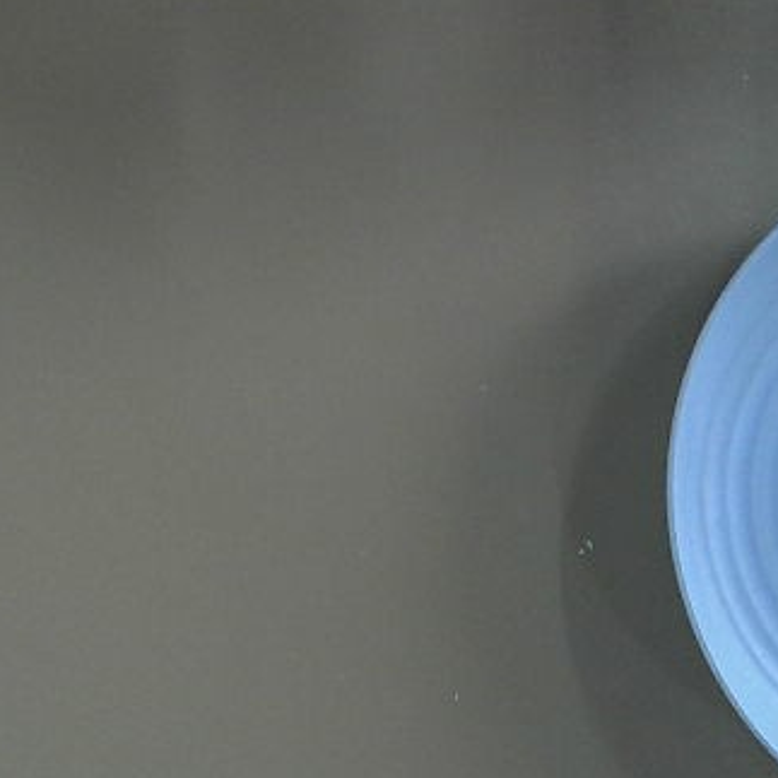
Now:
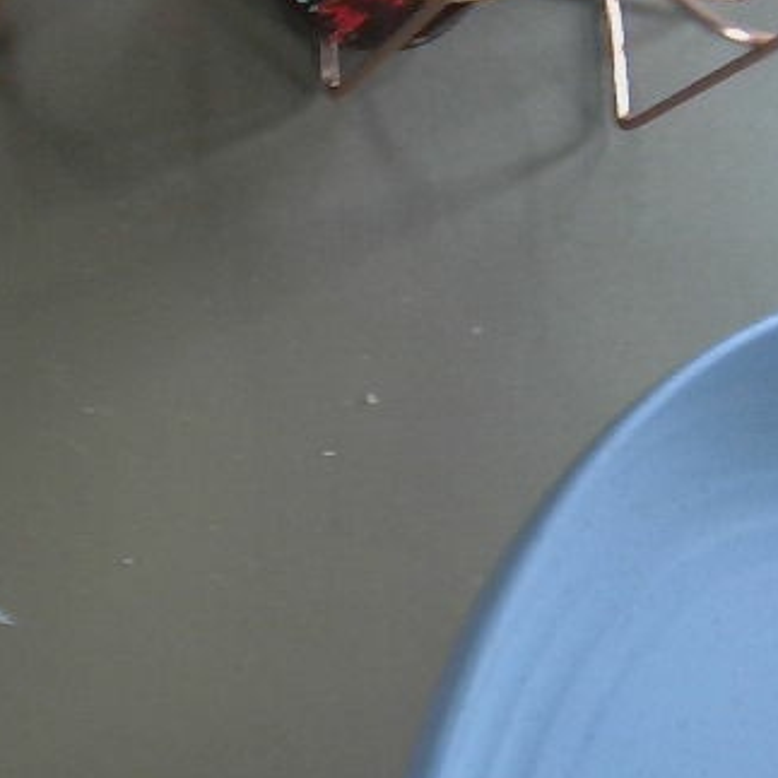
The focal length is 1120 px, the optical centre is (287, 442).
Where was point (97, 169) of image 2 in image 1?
out of view
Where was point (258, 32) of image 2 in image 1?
out of view
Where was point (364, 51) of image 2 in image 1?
out of view
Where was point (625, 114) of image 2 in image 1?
out of view
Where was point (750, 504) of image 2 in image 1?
out of view
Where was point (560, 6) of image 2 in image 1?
out of view
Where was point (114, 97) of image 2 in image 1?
out of view
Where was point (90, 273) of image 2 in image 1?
out of view
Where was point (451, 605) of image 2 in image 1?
out of view
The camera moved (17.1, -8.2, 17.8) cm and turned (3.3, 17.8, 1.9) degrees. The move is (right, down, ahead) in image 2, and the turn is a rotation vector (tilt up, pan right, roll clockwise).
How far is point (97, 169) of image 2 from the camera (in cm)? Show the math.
Same point in image 1: out of view, so can't triangulate
Estimated depth ≈ 26.8 cm
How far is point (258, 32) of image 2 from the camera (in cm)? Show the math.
Same point in image 1: out of view, so can't triangulate
Estimated depth ≈ 28.5 cm
